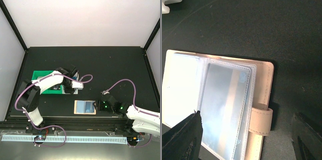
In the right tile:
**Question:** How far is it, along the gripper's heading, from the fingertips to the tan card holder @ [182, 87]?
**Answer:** 0.085 m along the approach axis.

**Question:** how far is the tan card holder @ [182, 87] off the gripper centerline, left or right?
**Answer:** It's 0.079 m left.

